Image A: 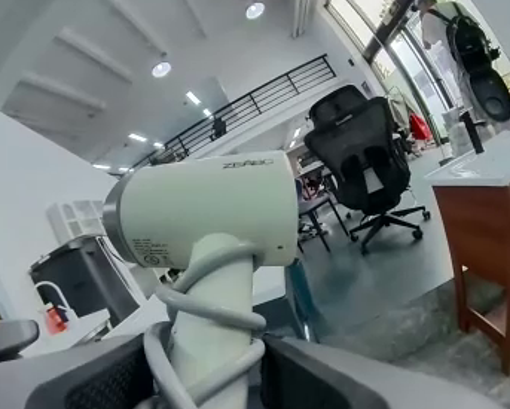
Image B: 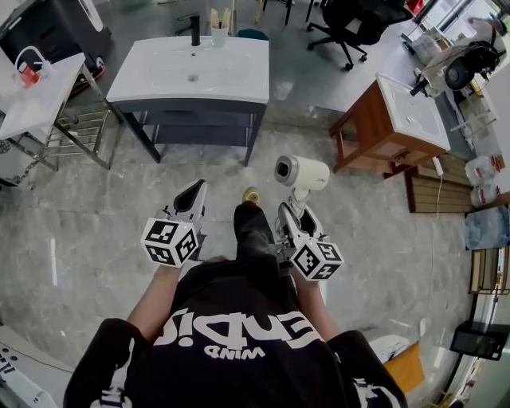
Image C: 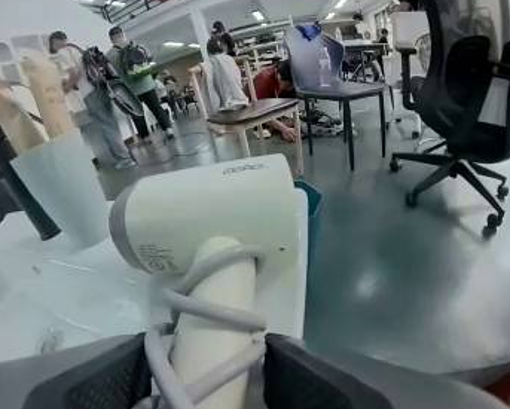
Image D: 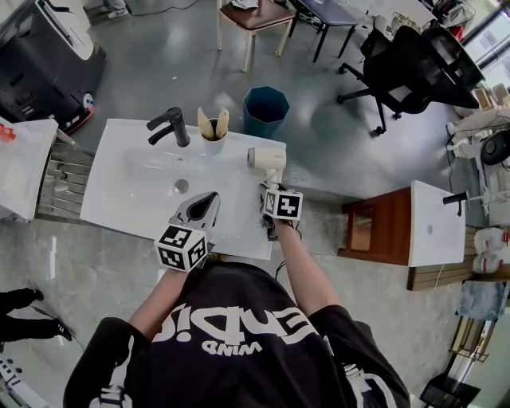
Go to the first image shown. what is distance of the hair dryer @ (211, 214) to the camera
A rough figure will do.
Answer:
4 inches
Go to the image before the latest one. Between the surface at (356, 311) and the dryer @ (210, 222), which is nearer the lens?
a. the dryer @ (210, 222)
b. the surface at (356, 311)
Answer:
a. the dryer @ (210, 222)
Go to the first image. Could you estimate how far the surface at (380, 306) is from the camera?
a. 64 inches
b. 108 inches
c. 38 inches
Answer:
c. 38 inches
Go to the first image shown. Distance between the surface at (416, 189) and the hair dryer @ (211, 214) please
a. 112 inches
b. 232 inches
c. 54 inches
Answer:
a. 112 inches
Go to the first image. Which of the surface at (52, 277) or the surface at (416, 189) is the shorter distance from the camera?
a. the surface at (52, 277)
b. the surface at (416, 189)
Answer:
a. the surface at (52, 277)
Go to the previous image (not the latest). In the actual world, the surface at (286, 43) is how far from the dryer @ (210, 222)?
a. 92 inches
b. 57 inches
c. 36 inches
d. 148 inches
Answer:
b. 57 inches
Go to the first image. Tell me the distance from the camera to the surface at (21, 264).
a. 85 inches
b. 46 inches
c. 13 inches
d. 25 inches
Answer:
b. 46 inches
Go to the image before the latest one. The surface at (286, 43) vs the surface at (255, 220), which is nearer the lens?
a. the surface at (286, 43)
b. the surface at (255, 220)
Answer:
b. the surface at (255, 220)
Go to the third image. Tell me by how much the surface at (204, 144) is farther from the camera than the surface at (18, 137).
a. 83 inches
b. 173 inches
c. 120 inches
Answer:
a. 83 inches
